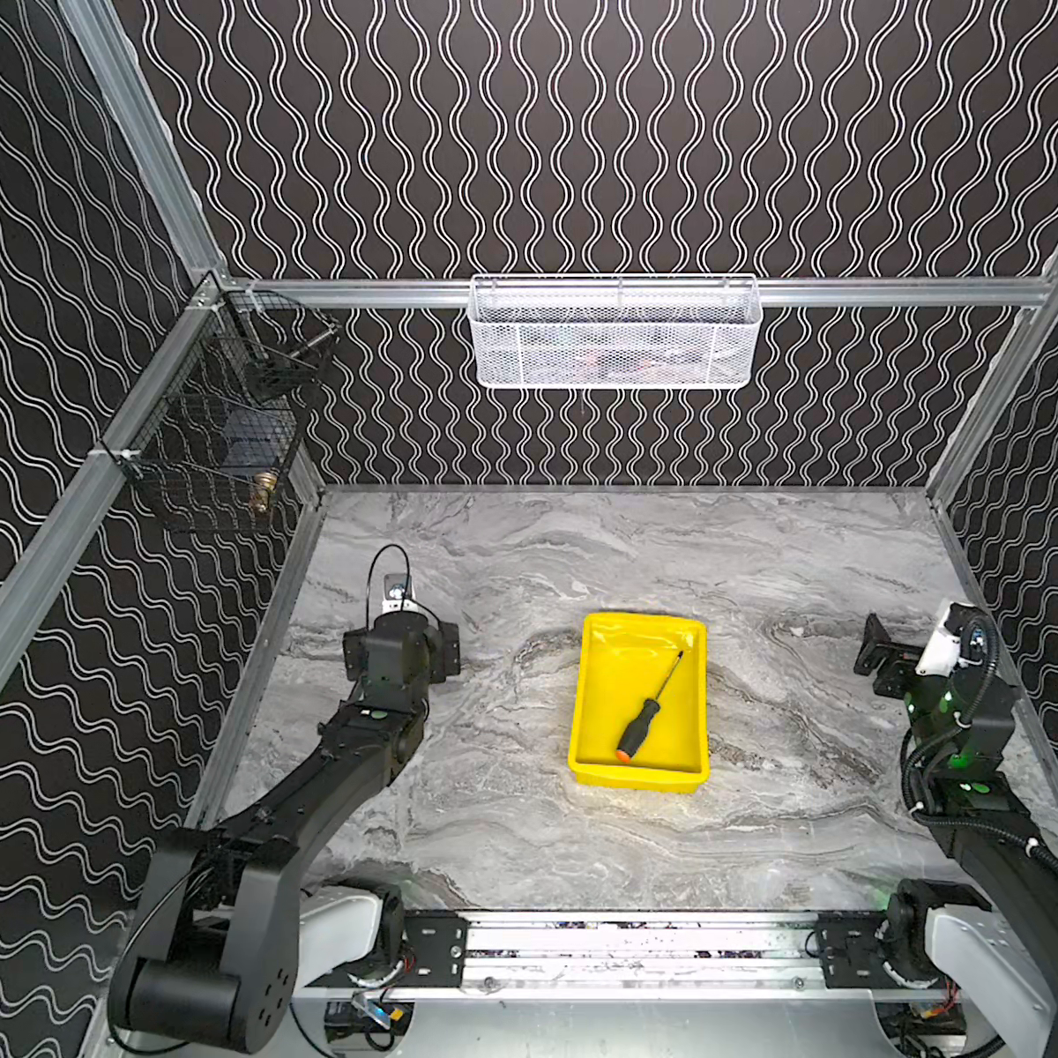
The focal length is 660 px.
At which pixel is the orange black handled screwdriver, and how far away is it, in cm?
(631, 739), 89.4 cm
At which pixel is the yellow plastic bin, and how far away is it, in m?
(625, 660), 1.005 m
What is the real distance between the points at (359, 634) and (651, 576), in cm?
49.0
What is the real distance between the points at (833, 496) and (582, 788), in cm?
71.8
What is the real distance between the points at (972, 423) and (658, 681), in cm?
70.1
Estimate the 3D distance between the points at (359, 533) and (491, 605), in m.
0.29
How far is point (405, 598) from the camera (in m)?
0.76
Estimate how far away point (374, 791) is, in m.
0.60
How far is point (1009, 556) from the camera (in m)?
1.08
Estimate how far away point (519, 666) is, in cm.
99.7
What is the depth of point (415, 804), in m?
0.87
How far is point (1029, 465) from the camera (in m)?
1.02
